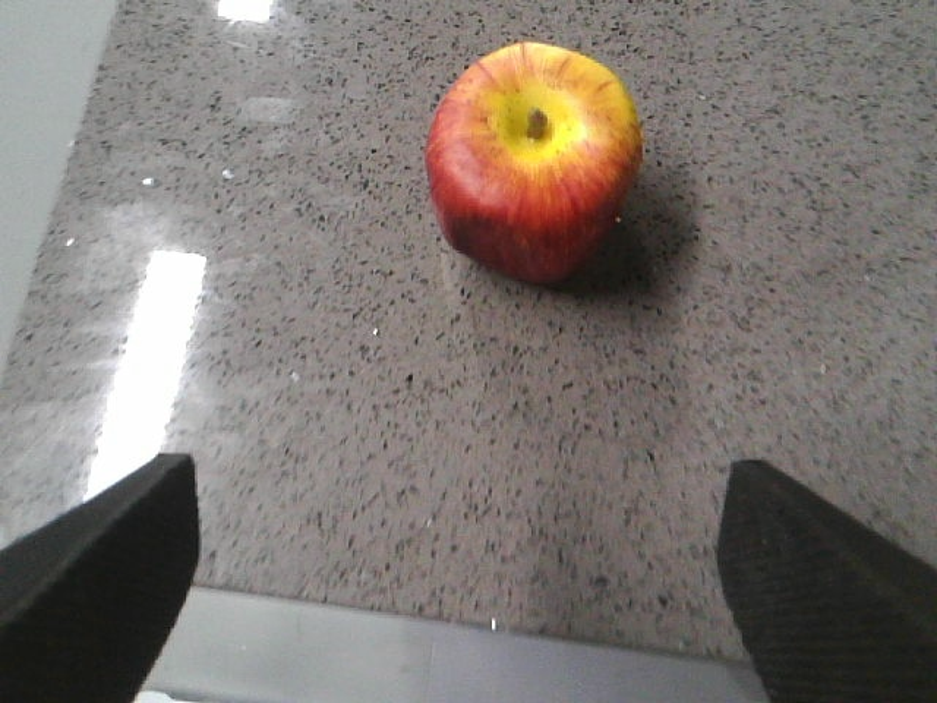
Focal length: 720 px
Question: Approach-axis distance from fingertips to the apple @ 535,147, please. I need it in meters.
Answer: Approximately 0.120 m

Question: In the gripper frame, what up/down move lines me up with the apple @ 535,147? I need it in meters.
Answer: Up by 0.043 m

